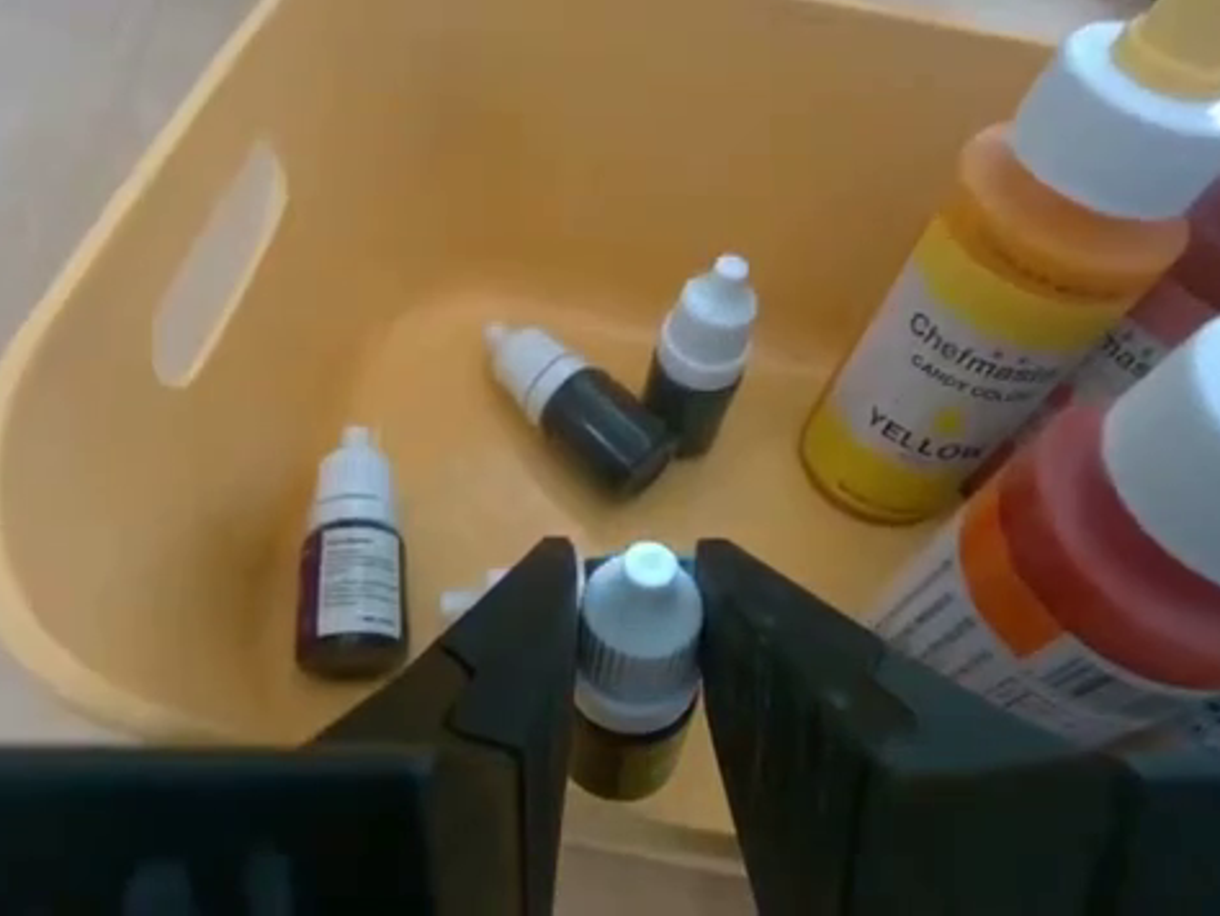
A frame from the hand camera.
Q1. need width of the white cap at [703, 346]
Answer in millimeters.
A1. Roughly 15mm

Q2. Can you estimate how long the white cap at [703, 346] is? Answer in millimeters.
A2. Roughly 25mm

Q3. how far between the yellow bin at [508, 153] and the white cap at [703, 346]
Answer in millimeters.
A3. Roughly 60mm

